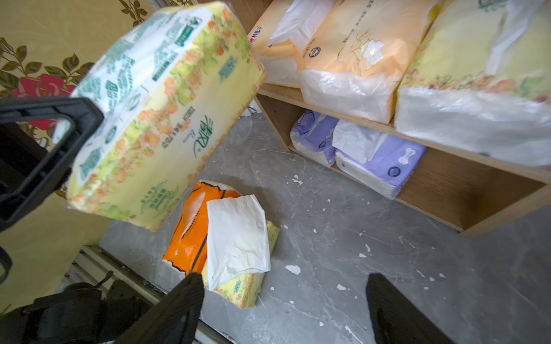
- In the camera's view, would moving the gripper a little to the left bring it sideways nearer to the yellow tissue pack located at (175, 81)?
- Yes.
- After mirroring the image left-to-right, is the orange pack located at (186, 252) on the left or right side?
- Right.
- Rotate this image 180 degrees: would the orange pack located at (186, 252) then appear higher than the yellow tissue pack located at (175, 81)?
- Yes.
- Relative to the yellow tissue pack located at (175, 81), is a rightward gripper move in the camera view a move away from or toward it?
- Away from.
